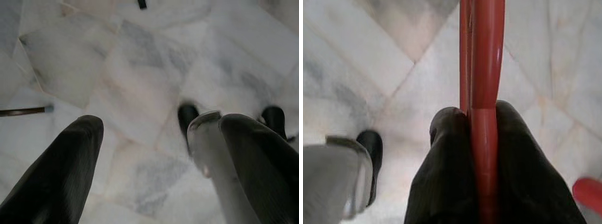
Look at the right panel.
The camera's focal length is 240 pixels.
Question: From where this photo was taken, how far away is pixel (390, 79) in metres? Reply in plain English.
Answer: Pixel (390, 79) appears at a camera distance of 0.583 m.

Question: Which sits further from the lens, pixel (389, 156) or pixel (484, 156)? Reply in plain English.
Answer: Between pixel (484, 156) and pixel (389, 156), the greater distance from the camera belongs to pixel (389, 156).

Question: How distant is pixel (468, 130) from pixel (450, 21) in metres? Reply in plain English.
Answer: From pixel (450, 21) to pixel (468, 130) it is 0.572 m.

Question: Less than 0.37 m from the camera: is that where pixel (583, 57) is? (yes/no)
Answer: No

Question: Which of pixel (450, 21) and pixel (468, 130) is at the greater distance from the camera? Reply in plain English.
Answer: Between pixel (450, 21) and pixel (468, 130), the more distant from the lens is pixel (450, 21).

